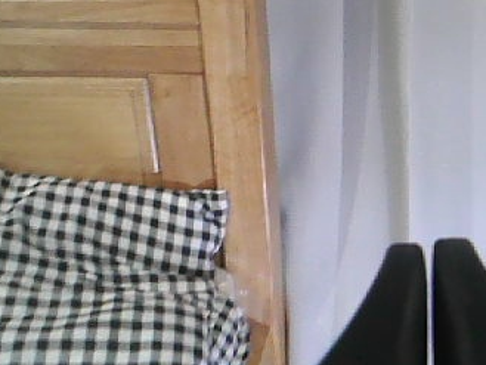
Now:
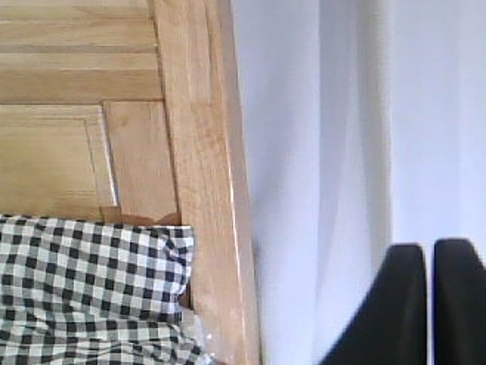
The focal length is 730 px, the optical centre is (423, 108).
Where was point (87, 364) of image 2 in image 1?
[134, 308]
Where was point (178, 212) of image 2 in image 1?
[214, 177]
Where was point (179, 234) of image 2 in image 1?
[215, 197]
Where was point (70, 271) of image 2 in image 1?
[116, 228]
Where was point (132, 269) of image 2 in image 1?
[171, 229]
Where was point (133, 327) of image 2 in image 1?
[173, 280]
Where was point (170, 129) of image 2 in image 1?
[208, 100]
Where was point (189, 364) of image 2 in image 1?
[223, 315]
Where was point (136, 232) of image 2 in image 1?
[176, 195]
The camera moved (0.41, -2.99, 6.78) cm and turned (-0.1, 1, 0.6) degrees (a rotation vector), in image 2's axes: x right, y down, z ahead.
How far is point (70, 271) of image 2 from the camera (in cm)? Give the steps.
In image 1: (116, 228)
Lens distortion: small
With the camera's turn undone = (116, 228) rotated by (0.1, -1, -0.6) degrees = (102, 231)
Disparity in y = 231 - 271 = -40 px
Pixels from centre = 231 - 108 = 123 px
Depth = (focal length * move down - pixels from centre * move ahead) / disparity = (730 * (-2.99) - 123 * 6.78) / (-40) = (-2182.7 - 833.94) / (-40) = -3016.64 / (-40) = 75.4 cm
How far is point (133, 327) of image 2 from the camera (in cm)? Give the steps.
In image 1: (173, 280)
Lens distortion: small
With the camera's turn undone = (173, 280) rotated by (0.1, -1, -0.6) degrees = (161, 282)
Disparity in y = 282 - 327 = -45 px
Pixels from centre = 282 - 108 = 174 px
Depth = (focal length * move down - pixels from centre * move ahead) / disparity = (730 * (-2.99) - 174 * 6.78) / (-45) = (-2182.7 - 1179.72) / (-45) = -3362.42 / (-45) = 74.7 cm
